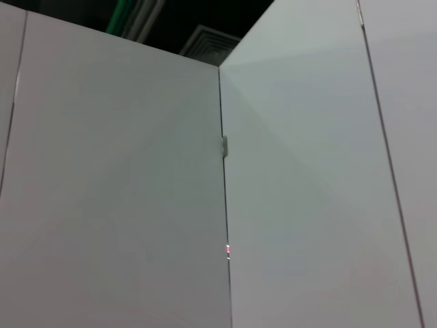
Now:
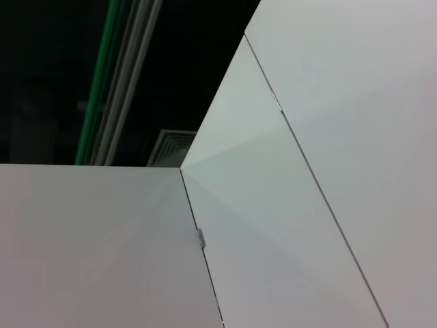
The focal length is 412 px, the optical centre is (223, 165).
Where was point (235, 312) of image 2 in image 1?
[243, 227]
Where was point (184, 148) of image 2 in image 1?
[217, 51]
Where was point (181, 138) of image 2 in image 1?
[217, 40]
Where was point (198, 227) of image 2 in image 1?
[224, 134]
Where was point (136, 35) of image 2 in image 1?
out of view
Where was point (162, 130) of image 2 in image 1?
[199, 26]
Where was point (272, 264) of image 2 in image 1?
[298, 191]
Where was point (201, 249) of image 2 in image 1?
[222, 157]
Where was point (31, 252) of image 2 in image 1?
[50, 113]
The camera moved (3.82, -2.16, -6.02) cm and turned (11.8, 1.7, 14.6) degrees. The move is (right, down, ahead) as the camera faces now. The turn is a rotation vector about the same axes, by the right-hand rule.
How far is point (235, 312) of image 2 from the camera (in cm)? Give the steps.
Same point in image 1: (243, 227)
Lens distortion: small
Corrected for the turn = (243, 227) rotated by (-11.8, -1.7, -14.6) degrees = (258, 311)
Disparity in x = 258 - 235 = 23 px
Pixels from centre = 258 - 223 = 35 px
Depth = (focal length × move right - pixels from centre × move ahead) / disparity = (412 × 3.82 - 35 × (-6.02)) / 23 = (1573.84 - (-210.7)) / 23 = 1784.54 / 23 = 77.6 cm
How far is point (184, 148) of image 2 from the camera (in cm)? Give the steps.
Same point in image 1: (217, 51)
Lens distortion: small
Corrected for the turn = (217, 51) rotated by (-11.8, -1.7, -14.6) degrees = (188, 144)
Disparity in x = 188 - 184 = 4 px, too small to triangulate
Depth ≈ 312.5 cm
